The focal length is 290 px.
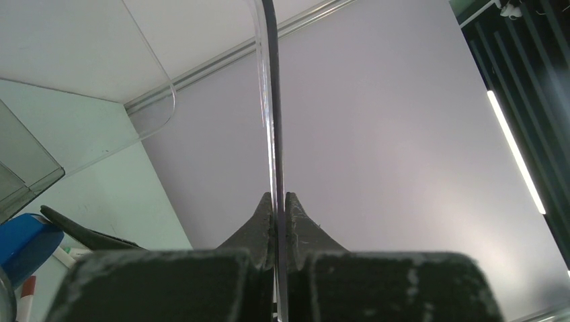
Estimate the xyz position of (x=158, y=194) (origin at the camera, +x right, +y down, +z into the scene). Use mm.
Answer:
(-345, 86, 780)

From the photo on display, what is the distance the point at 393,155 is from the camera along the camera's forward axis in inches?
31.84

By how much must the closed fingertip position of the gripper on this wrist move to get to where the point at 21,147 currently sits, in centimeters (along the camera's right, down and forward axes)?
(-26.7, -3.2, 14.1)

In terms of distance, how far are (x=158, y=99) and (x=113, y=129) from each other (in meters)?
0.171

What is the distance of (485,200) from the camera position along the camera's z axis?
0.799 m

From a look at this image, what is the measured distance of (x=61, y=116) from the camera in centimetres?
57.3

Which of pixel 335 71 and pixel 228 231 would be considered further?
pixel 228 231

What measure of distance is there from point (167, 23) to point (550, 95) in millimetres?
2125

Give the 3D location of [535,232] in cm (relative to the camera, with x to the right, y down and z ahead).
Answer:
(69.3, 19.5, 79.6)

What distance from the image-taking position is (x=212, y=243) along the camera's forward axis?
2.841ft

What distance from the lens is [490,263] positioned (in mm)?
811

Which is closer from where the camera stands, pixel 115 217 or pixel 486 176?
pixel 115 217

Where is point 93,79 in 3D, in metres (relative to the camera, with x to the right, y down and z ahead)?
(-0.420, -0.181, 0.622)

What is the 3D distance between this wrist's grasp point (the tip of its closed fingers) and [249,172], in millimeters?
703

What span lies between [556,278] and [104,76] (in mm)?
1276

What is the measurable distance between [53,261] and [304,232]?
51.3cm

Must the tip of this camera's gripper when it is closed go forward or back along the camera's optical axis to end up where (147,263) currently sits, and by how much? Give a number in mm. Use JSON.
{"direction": "back", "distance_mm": 116}

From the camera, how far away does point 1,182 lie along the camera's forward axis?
0.902ft

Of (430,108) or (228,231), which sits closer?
(430,108)

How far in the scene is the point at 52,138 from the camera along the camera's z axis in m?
0.528

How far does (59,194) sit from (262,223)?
1.809 ft

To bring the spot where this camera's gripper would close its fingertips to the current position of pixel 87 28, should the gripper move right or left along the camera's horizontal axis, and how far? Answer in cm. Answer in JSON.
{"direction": "left", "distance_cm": 32.4}

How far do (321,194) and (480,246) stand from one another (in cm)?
47.3

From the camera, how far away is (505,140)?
0.785 meters

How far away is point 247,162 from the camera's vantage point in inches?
33.16
